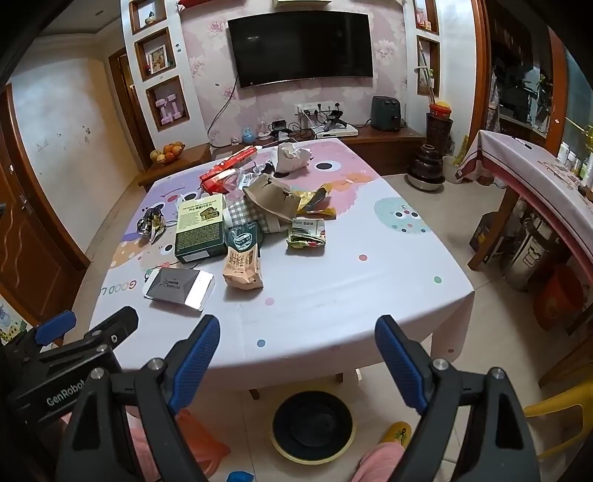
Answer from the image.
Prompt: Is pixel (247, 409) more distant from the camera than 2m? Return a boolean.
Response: false

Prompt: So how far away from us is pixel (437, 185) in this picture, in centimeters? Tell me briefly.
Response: Looking through the camera, pixel (437, 185) is about 148.4cm away.

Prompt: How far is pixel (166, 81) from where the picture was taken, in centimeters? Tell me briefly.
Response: The distance from the camera to pixel (166, 81) is 106.8cm.

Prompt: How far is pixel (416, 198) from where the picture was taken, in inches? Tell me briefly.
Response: The range from the camera to pixel (416, 198) is 59.2in.

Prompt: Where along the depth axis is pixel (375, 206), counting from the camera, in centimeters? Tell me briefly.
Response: From the viewpoint of this photo, pixel (375, 206) is 40.9cm away.

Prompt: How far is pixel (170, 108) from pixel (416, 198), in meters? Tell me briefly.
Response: Measured in 3D, the distance from pixel (170, 108) to pixel (416, 198) is 2.000m.

